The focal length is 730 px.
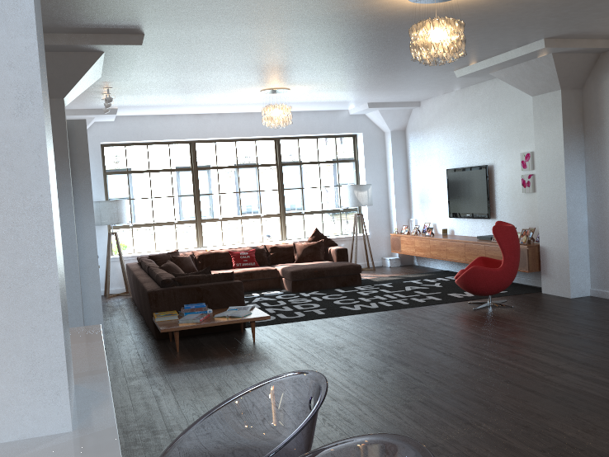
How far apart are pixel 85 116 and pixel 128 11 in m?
6.21

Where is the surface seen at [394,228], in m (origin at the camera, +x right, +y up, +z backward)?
(1.72, -0.01, -13.81)

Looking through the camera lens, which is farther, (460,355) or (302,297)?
(302,297)

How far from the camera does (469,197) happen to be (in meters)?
11.4

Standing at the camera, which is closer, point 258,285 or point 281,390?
point 281,390

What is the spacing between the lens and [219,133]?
13.0 m

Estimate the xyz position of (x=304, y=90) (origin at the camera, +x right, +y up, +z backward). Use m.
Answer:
(0.00, 2.02, -10.71)

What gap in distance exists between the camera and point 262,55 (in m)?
7.86

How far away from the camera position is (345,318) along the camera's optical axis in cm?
855

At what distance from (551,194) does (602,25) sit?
2420 mm

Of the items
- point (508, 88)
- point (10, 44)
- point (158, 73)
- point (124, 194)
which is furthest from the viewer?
point (124, 194)

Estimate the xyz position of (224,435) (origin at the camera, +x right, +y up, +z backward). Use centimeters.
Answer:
(-23, -60, -213)

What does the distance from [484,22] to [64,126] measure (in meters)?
4.09

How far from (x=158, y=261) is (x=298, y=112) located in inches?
153

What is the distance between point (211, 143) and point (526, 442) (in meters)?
10.1

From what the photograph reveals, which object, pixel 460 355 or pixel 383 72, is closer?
pixel 460 355

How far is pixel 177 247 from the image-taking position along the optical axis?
13266mm

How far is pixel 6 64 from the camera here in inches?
82.8

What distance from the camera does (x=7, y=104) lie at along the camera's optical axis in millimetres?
2108

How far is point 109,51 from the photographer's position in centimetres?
679

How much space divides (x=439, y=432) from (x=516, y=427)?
468 millimetres

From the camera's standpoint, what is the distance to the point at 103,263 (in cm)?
1255

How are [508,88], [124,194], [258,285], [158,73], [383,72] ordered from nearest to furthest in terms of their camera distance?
[158,73], [383,72], [508,88], [258,285], [124,194]
